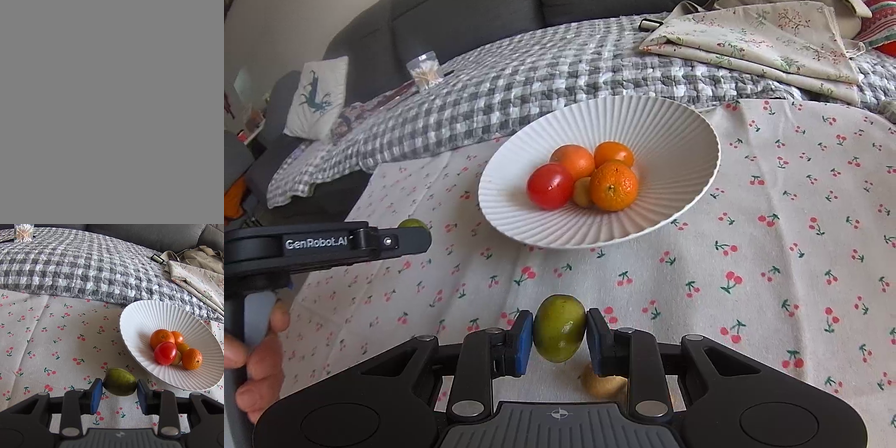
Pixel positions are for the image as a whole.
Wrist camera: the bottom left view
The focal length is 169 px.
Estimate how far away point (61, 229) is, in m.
0.597
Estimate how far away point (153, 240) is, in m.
0.691
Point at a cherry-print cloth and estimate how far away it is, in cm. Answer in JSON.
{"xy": [32, 349], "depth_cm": 23.8}
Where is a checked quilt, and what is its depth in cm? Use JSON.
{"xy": [65, 261], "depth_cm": 34.5}
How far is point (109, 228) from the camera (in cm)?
67.0
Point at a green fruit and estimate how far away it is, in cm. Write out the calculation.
Location: (120, 382)
Endpoints: (118, 396), (122, 368)
Span in the image = sqrt((122 - 118)^2 + (396 - 368)^2) = 28 px
Real span: about 2.5 cm
Depth = focal length * real span / span in the image = 169 * 2.5 / 28 = 15.1 cm
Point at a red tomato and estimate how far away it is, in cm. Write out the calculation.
Location: (165, 353)
Endpoints: (165, 341), (165, 365)
Span in the image = 365 - 341 = 24 px
Real span: about 3.7 cm
Depth = focal length * real span / span in the image = 169 * 3.7 / 24 = 26.1 cm
